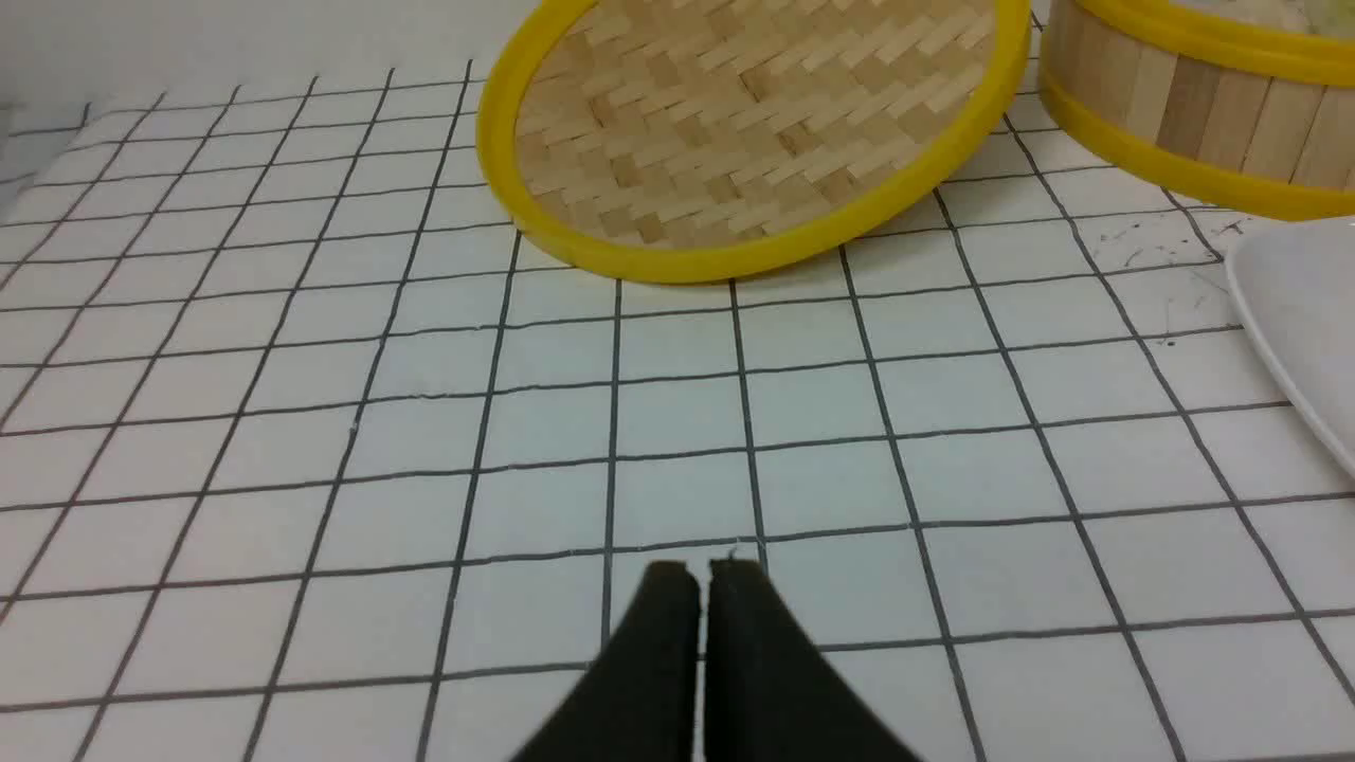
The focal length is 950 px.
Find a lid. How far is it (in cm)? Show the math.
Location: (742, 139)
Edge pixels: (476, 142), (981, 142)
Apparent size = 981 - 476 = 505 px
Real size ≈ 23.0 cm
Distance = focal length × real size / apparent size = 950 × 23.0 / 505 = 43.3 cm
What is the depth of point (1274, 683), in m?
0.24
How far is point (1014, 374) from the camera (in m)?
0.34
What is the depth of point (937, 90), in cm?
40.8
